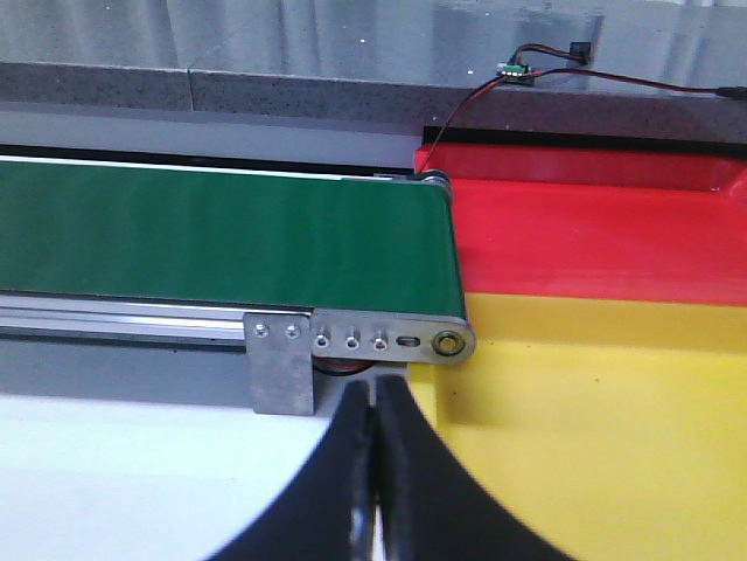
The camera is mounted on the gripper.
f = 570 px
How much does the wrist need to advance for the fingertips to be even with the metal bracket at (278, 338)? ~0.162 m
Need the left-right offset of the metal bracket at (278, 338) wrt the fingertips. 0.049 m left
